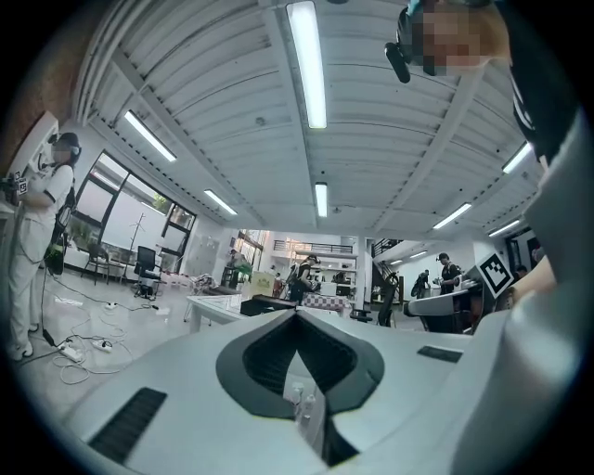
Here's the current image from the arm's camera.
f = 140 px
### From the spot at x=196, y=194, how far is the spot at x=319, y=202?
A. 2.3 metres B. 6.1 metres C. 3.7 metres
C

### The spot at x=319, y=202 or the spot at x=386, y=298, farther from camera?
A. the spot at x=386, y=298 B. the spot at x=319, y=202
B

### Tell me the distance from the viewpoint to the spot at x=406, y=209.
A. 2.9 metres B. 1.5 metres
A

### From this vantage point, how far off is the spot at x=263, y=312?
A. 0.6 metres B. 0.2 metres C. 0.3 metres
A

